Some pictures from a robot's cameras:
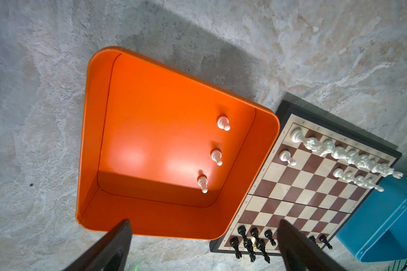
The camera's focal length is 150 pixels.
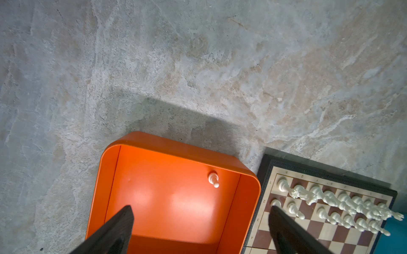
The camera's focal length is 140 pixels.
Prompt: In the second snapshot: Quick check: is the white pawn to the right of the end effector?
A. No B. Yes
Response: B. Yes

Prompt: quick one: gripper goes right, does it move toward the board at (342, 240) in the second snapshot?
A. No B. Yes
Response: B. Yes

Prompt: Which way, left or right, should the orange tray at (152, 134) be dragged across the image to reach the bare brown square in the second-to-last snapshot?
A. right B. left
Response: A. right

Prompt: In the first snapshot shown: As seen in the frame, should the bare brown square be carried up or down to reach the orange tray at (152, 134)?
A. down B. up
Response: B. up

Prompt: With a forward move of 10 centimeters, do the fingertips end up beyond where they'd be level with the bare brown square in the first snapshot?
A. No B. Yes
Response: A. No

